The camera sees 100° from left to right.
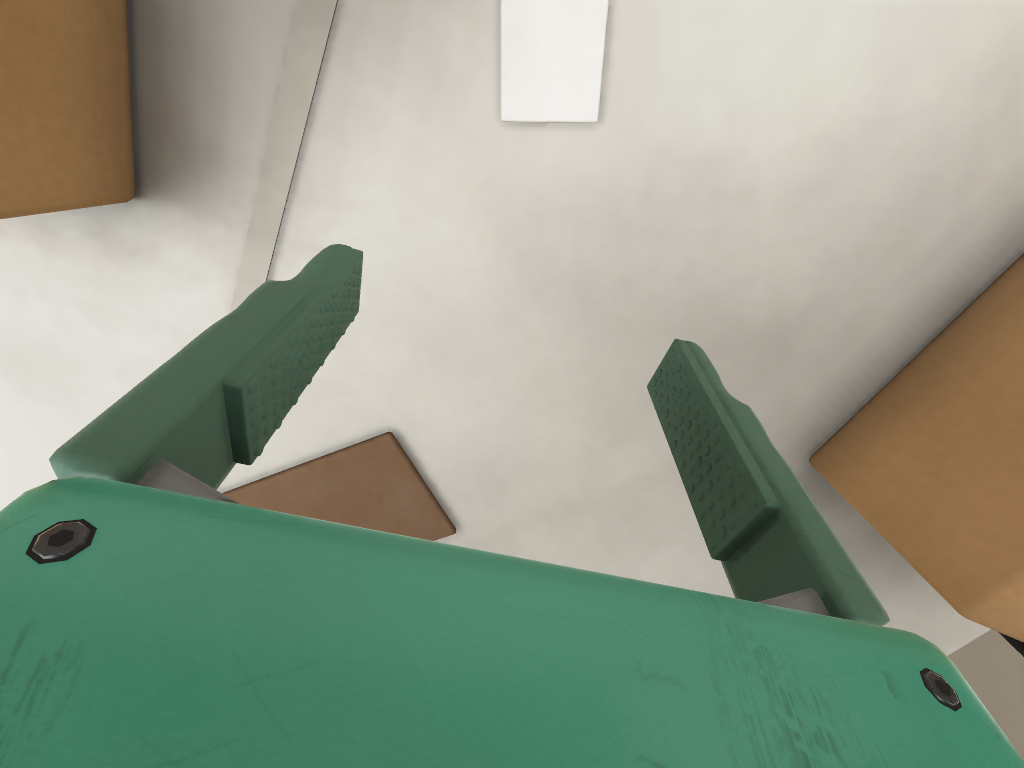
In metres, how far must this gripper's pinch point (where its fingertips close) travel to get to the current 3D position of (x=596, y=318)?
0.14

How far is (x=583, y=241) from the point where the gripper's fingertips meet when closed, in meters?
0.13

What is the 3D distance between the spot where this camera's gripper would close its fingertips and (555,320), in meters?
0.13

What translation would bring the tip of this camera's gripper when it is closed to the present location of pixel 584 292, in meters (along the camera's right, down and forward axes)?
(0.043, -0.037, 0.120)

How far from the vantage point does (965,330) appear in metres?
0.27

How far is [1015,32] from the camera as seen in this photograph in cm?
20.8

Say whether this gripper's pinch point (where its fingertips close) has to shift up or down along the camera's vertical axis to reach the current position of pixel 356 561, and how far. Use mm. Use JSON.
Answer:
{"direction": "down", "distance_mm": 38}

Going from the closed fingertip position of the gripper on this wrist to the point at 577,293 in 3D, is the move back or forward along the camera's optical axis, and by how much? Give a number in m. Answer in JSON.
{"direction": "forward", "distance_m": 0.120}

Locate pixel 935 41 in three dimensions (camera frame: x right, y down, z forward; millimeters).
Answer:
(207, -167, 209)

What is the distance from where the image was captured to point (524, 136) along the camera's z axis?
0.22 metres

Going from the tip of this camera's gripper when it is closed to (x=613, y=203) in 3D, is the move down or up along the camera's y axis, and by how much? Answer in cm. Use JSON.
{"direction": "up", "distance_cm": 8.1}

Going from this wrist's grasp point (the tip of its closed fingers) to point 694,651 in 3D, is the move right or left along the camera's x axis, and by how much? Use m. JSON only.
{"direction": "right", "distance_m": 0.017}

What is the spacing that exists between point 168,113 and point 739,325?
1.117ft

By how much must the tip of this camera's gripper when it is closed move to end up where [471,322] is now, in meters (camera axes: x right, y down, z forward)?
(-0.028, -0.019, 0.127)

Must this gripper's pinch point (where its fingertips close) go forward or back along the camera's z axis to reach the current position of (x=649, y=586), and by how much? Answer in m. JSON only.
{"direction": "back", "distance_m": 0.093}

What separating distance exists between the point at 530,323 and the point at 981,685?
158.1cm

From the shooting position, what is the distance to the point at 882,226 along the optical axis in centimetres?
25.0

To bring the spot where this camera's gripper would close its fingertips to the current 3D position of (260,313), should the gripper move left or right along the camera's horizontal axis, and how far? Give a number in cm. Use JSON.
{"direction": "left", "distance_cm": 5.6}

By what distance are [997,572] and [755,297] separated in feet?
0.59

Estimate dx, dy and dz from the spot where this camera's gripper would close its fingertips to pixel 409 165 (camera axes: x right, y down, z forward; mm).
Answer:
(-57, -97, 84)
